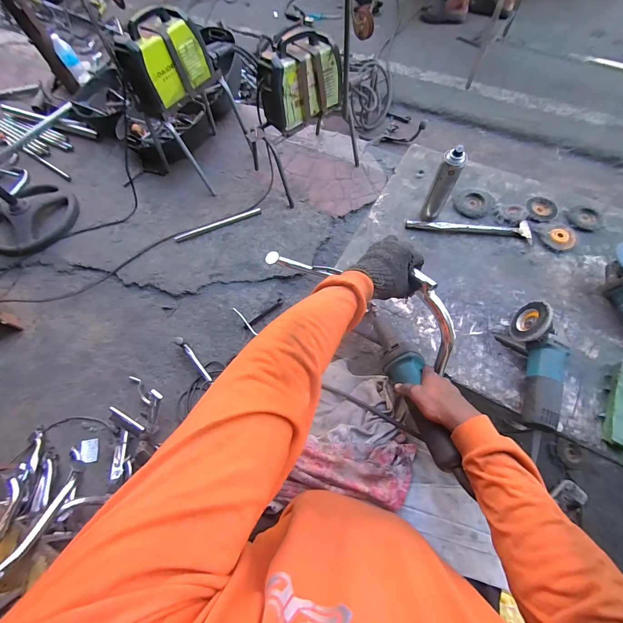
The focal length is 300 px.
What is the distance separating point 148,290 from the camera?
3.948 ft

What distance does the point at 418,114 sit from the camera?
1.670 meters

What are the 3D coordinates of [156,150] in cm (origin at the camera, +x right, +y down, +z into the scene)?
(-71.1, -73.5, 135.9)

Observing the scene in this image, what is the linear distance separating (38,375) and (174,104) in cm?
115.2

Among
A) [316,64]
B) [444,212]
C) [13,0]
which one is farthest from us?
[13,0]

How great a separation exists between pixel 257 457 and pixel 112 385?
3.711 feet

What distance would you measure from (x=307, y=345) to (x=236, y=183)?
1.318 meters

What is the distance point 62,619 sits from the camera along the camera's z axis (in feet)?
0.430

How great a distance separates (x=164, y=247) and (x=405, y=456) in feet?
4.025

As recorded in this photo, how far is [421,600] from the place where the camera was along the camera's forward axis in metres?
0.251

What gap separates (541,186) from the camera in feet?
2.823

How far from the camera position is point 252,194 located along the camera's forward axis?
1417 millimetres

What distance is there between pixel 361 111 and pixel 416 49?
685mm

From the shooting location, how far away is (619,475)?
2.837ft

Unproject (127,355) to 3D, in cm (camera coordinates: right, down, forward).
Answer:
(-69.0, 16.6, 111.0)

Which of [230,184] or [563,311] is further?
[230,184]

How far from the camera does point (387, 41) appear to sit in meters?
1.810

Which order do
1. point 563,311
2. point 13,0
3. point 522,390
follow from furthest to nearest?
point 13,0 > point 563,311 > point 522,390

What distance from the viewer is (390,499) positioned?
1.453ft

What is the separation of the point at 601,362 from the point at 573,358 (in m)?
0.051

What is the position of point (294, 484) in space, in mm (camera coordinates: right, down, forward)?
(-27, 270, 461)

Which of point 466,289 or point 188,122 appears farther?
point 188,122

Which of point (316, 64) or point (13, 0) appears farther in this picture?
point (13, 0)
